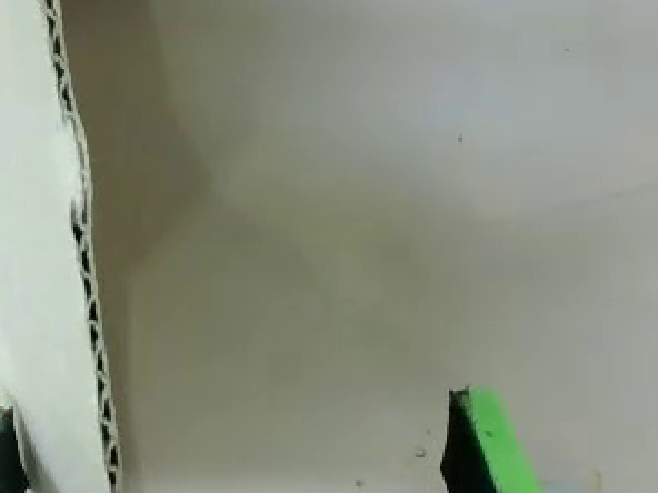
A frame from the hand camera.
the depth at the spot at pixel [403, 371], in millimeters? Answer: Estimated at 303 mm.
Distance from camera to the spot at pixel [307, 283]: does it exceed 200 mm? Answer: Yep
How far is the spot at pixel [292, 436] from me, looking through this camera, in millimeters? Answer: Roughly 309 mm from the viewpoint.
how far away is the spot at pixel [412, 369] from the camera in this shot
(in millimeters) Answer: The spot at pixel [412, 369] sits about 303 mm away.
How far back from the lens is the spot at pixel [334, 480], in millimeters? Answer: Maybe 312 mm.
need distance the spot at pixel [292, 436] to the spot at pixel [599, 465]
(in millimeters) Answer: About 125 mm apart.
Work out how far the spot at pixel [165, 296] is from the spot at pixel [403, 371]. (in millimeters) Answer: Somewhere around 94 mm.
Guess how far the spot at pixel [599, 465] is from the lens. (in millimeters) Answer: 309 mm from the camera.
